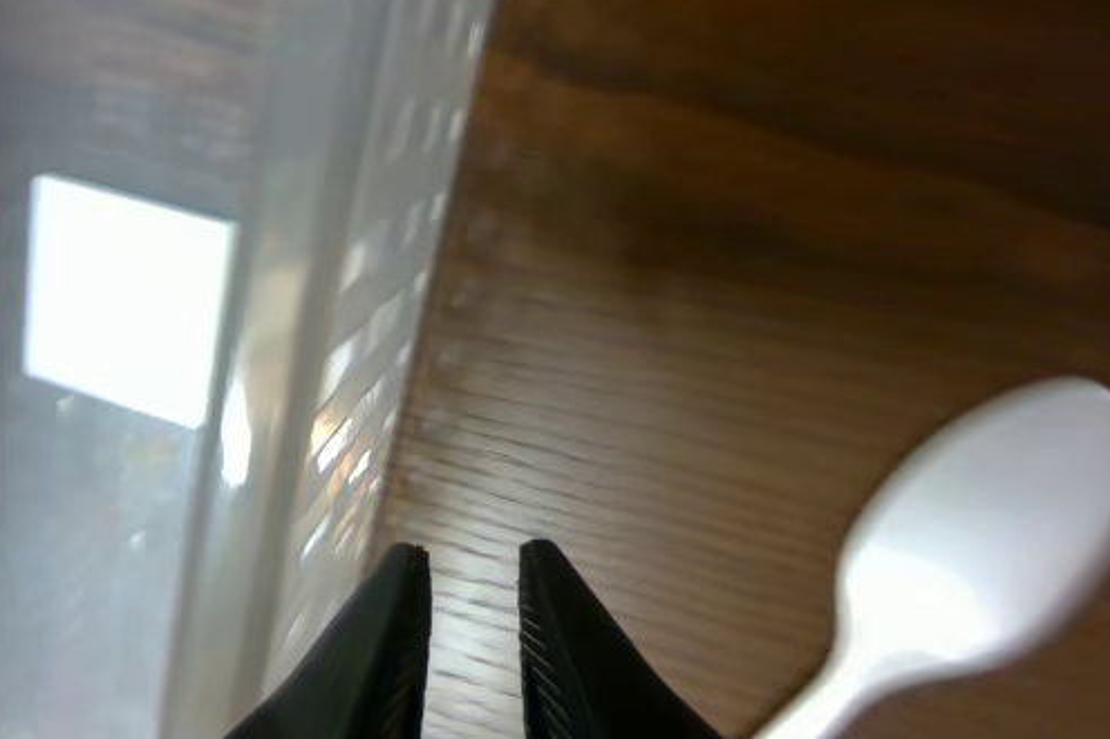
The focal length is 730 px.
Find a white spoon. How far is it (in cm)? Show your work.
Position in the image: (992, 529)
Edges: (870, 503), (1029, 650)
Size in pixels = √((1029 − 870)² + (650 − 503)²) = 217 px
Actual size ≈ 4.2 cm
Depth = focal length × actual size / size in pixels = 730 × 4.2 / 217 = 14.1 cm
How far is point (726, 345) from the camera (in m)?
0.136
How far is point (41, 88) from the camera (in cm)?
14.8
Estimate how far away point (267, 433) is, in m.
0.156
